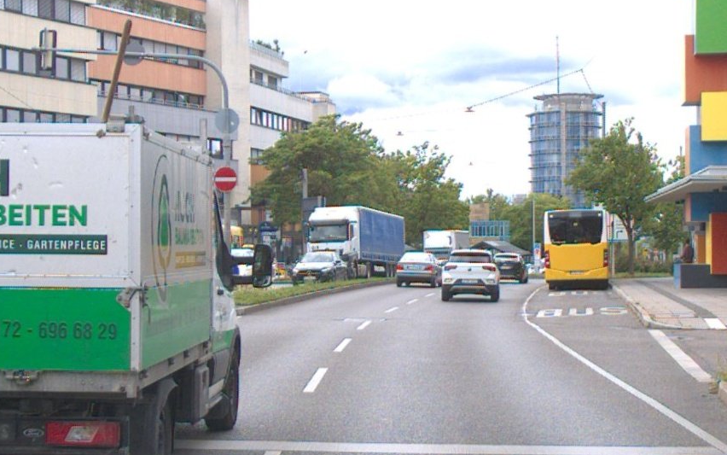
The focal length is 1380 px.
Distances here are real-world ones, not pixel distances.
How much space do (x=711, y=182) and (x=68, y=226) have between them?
40.3 m

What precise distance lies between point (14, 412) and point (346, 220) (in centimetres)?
7155

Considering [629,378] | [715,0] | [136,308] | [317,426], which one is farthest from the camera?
[715,0]

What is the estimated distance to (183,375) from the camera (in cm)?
893

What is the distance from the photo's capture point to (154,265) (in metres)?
7.29

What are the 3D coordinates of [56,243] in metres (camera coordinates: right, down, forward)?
(-1.41, 0.07, 6.33)

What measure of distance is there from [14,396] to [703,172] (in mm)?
36304

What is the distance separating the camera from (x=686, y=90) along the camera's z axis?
4830cm

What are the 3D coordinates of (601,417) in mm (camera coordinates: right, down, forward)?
(2210, 1686, 12773)

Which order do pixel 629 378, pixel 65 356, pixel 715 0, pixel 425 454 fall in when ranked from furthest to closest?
pixel 715 0, pixel 629 378, pixel 425 454, pixel 65 356

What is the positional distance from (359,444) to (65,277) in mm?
5042

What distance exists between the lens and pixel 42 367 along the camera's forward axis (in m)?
6.26

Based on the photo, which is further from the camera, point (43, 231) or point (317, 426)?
point (317, 426)

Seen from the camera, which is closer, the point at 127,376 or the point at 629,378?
the point at 127,376

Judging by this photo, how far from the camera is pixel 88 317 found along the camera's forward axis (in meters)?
6.26

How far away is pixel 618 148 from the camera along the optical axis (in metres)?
72.2

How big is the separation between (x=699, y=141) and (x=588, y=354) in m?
30.0

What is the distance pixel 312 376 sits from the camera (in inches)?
641

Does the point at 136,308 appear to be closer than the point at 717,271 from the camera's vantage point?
Yes

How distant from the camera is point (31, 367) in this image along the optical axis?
6255 mm

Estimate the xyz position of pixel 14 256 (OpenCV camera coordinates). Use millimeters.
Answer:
(-1573, 124, 6227)

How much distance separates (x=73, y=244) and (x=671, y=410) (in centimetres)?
832

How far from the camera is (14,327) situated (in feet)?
20.6
